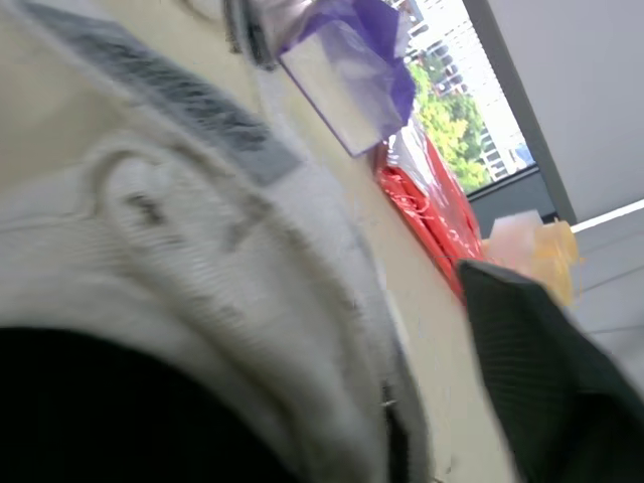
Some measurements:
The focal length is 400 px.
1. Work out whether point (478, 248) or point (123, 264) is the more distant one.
Comparing point (123, 264) and point (478, 248), the more distant object is point (478, 248).
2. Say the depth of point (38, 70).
The estimated depth of point (38, 70) from the camera is 8 cm.
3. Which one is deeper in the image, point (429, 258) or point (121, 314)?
Seen from the camera, of point (121, 314) and point (429, 258) the further one is point (429, 258).
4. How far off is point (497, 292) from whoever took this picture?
Looking through the camera, point (497, 292) is about 7 cm away.
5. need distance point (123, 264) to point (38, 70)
The Euclidean distance from point (123, 264) to point (38, 70) measures 5 cm.
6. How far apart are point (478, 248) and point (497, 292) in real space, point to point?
The estimated distance from point (497, 292) to point (478, 248) is 31 cm.
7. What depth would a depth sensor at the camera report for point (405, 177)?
Point (405, 177) sits 29 cm from the camera.
